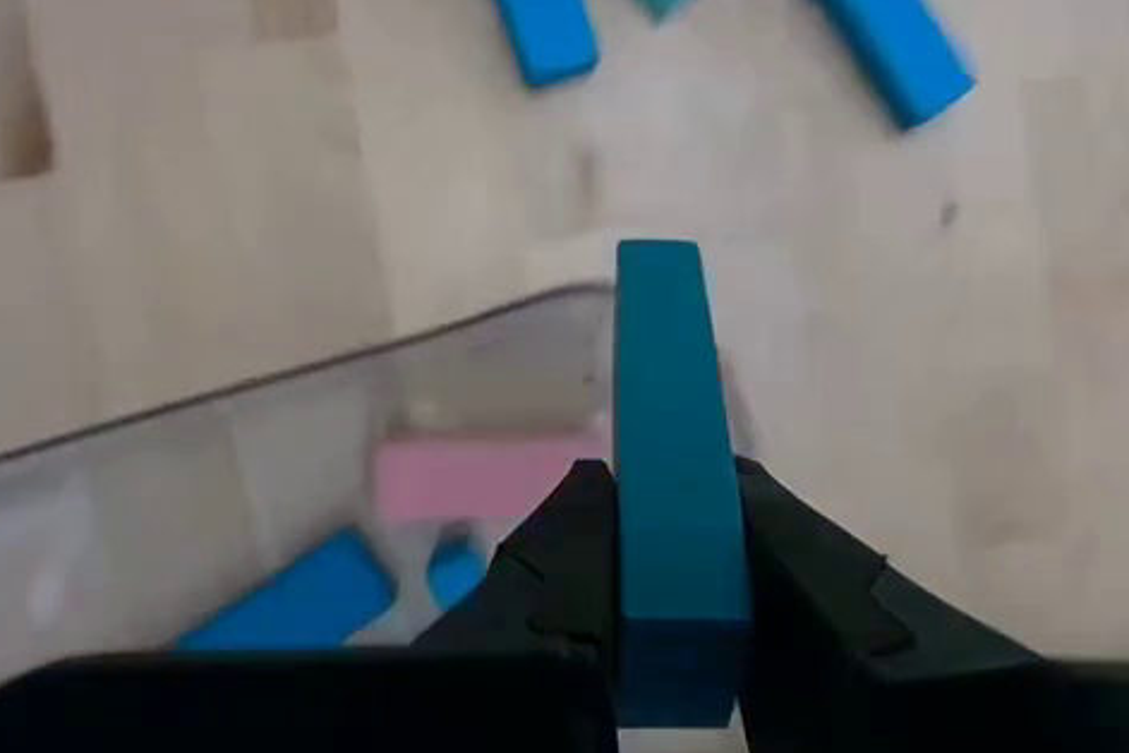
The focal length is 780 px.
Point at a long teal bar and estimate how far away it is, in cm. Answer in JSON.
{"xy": [669, 449], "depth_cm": 9.4}
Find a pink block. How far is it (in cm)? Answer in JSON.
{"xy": [485, 478], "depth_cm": 25.0}
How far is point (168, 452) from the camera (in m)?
0.26
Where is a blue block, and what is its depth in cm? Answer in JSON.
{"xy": [291, 593], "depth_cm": 24.7}
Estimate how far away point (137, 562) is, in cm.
25.6
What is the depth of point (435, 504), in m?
0.25
